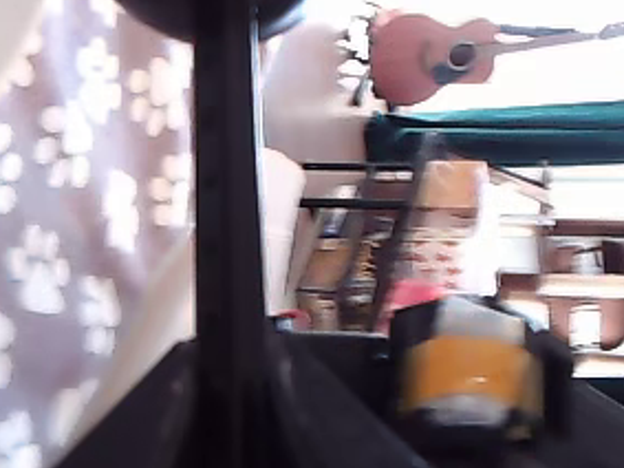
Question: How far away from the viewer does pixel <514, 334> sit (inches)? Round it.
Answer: 18 in

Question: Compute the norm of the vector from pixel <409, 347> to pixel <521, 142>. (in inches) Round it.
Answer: 131 in

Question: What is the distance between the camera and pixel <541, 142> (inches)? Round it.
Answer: 144 in

